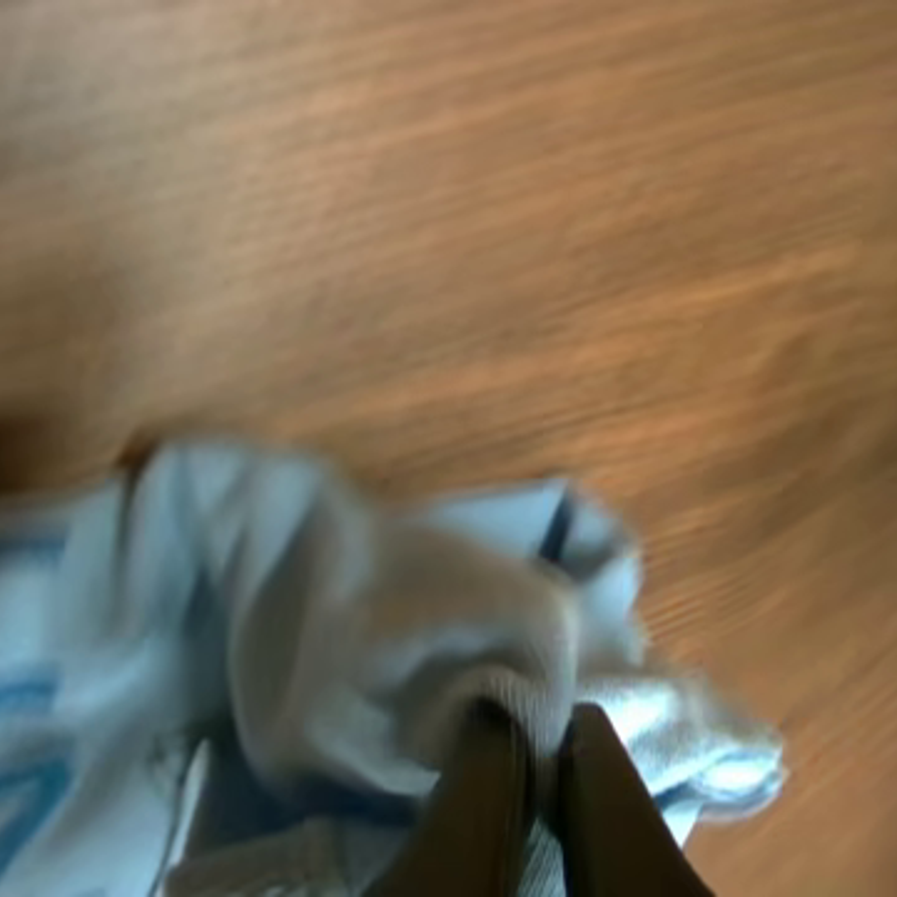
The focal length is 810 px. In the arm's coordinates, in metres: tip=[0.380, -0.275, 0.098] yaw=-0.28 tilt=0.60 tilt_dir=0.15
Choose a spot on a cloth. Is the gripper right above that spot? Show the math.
Cloth: pixel (148, 671)
Where the gripper would land: (361, 572)
Gap right in the picture: about -0.035 m
Gap up in the picture: about -0.016 m
Picture right, in the arm's axes = (cos(yaw), sin(yaw)) = (cos(-0.28), sin(-0.28)) = (0.961, -0.276)
Picture up, in the arm's axes = (-sin(yaw), cos(yaw)) = (0.276, 0.961)
Move = gap right * picture right + gap up * picture up = -0.035 * (0.961, -0.276) + (-0.016) * (0.276, 0.961) = (-0.038, -0.006) m
New position = tip + move = (0.380, -0.275) + (-0.038, -0.006) = (0.342, -0.281) m
Distance to move = sqrt((-0.038)^2 + (-0.006)^2) = 0.038 m
Lined up (within 0.02 m)? 0.038 >= 0.02, so no
